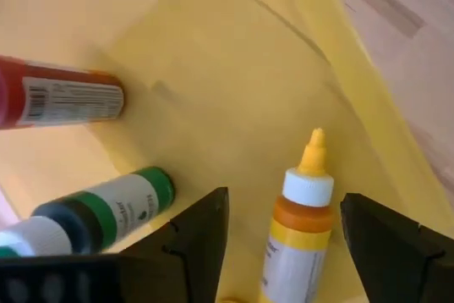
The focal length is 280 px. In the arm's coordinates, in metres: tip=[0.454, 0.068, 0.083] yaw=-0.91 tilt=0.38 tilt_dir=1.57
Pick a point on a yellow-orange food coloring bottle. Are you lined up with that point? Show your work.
Yellow-orange food coloring bottle: at (296, 223)
Spot straight below the gripper: (304, 180)
Gap right in the picture ≈ -0.004 m
Gap up in the picture ≈ -0.023 m
Picture right, in the arm's axes = (cos(yaw), sin(yaw)) = (cos(-0.91), sin(-0.91)) = (0.614, -0.790)
Picture up, in the arm's axes = (-sin(yaw), cos(yaw)) = (0.790, 0.614)
Move = gap right × picture right + gap up × picture up = -0.004 × (0.614, -0.790) + (-0.023) × (0.790, 0.614) = (-0.021, -0.011) m
New position = tip + move = (0.454, 0.068) + (-0.021, -0.011) = (0.433, 0.057) m
Distance to move = √((-0.021)² + (-0.011)²) = 0.024 m
Lined up (within 0.02 m)? 0.024 ≥ 0.02, so no
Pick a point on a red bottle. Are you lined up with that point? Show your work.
Red bottle: at (55, 94)
Spot straight below the gripper: (304, 180)
Gap right in the picture ≈ -0.121 m
Gap up in the picture ≈ 0.046 m
Picture right, in the arm's axes = (cos(yaw), sin(yaw)) = (cos(-0.91), sin(-0.91)) = (0.614, -0.790)
Picture up, in the arm's axes = (-sin(yaw), cos(yaw)) = (0.790, 0.614)
Move = gap right × picture right + gap up × picture up = -0.121 × (0.614, -0.790) + 0.046 × (0.790, 0.614) = (-0.038, 0.124) m
New position = tip + move = (0.454, 0.068) + (-0.038, 0.124) = (0.416, 0.192) m
Distance to move = √((-0.038)² + 0.124²) = 0.130 m
Lined up (within 0.02 m)? 0.130 ≥ 0.02, so no
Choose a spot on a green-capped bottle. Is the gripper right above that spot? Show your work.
Green-capped bottle: at (93, 213)
Spot straight below the gripper: (304, 180)
Gap right in the picture ≈ -0.093 m
Gap up in the picture ≈ -0.011 m
Picture right, in the arm's axes = (cos(yaw), sin(yaw)) = (cos(-0.91), sin(-0.91)) = (0.614, -0.790)
Picture up, in the arm's axes = (-sin(yaw), cos(yaw)) = (0.790, 0.614)
Move = gap right × picture right + gap up × picture up = -0.093 × (0.614, -0.790) + (-0.011) × (0.790, 0.614) = (-0.066, 0.067) m
New position = tip + move = (0.454, 0.068) + (-0.066, 0.067) = (0.388, 0.135) m
Distance to move = √((-0.066)² + 0.067²) = 0.094 m
Lined up (within 0.02 m)? 0.094 ≥ 0.02, so no
